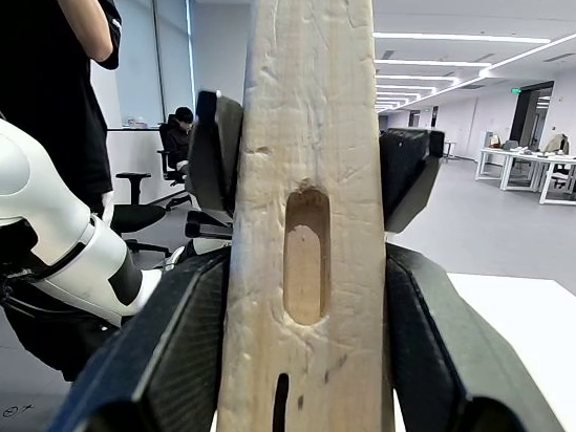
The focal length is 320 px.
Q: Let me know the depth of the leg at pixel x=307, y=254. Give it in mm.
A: Around 81 millimeters
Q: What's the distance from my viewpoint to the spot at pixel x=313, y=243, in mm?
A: Around 84 millimeters
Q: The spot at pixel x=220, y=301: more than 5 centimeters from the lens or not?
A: Yes
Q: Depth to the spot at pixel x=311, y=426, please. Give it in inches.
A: Around 2.6 inches
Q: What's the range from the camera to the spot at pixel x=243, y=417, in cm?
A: Around 6.8 centimeters
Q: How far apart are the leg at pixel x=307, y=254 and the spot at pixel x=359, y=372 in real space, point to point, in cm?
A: Around 3.0 centimeters
